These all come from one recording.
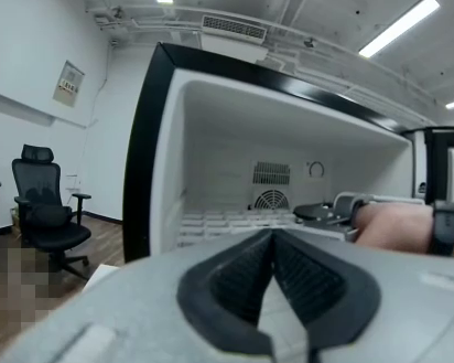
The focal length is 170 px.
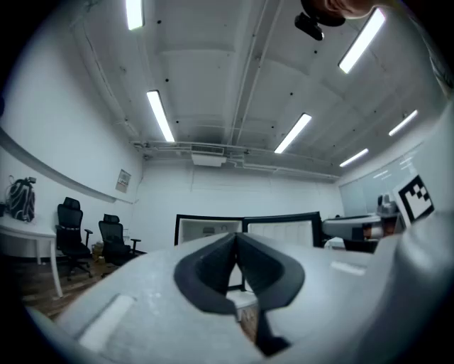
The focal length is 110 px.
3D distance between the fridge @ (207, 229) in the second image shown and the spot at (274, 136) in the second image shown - 10.7 feet
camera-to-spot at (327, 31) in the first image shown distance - 5.6 feet
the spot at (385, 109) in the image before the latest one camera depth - 8.0 feet
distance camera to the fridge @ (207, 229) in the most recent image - 2.6 feet
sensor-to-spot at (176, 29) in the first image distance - 6.4 feet
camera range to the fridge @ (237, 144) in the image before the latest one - 1.1 feet
